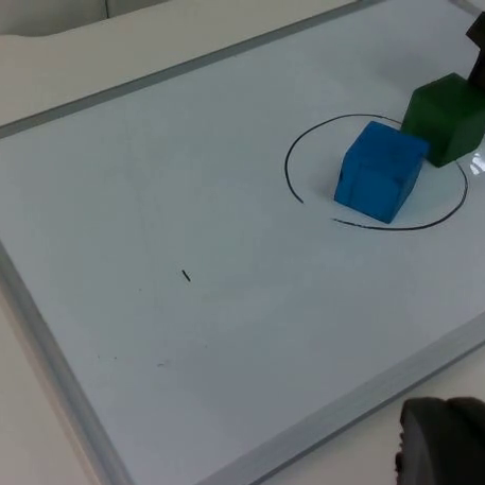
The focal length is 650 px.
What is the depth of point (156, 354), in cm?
44.2
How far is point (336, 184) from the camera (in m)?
0.519
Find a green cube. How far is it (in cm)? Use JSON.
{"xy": [450, 114], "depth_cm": 51.5}
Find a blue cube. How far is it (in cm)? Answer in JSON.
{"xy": [383, 161], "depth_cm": 48.6}
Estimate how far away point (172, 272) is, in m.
0.488
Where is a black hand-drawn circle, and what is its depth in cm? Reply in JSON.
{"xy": [456, 207], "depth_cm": 52.7}
